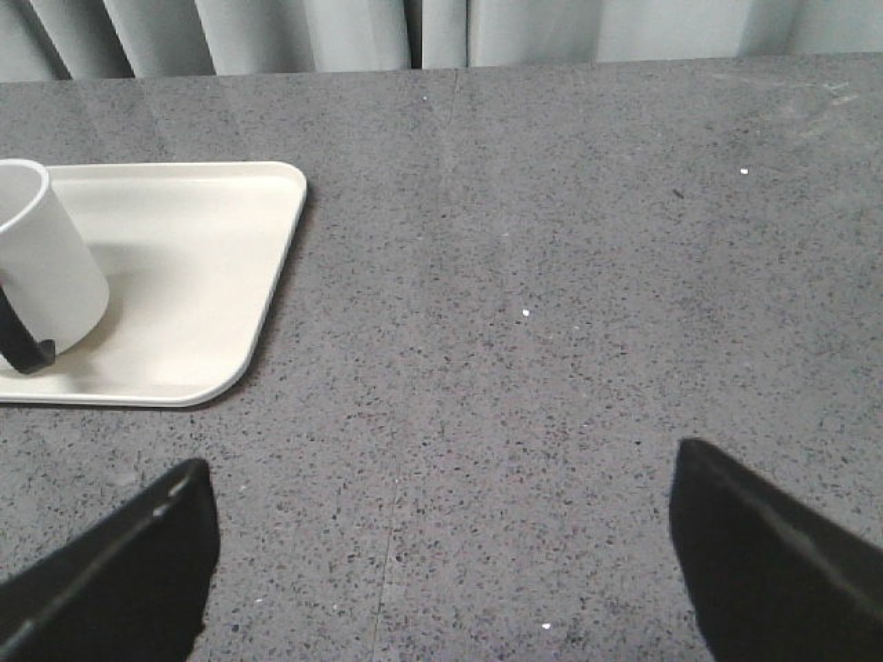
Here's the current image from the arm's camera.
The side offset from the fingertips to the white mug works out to 223 mm left.
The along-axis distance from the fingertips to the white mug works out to 270 mm.
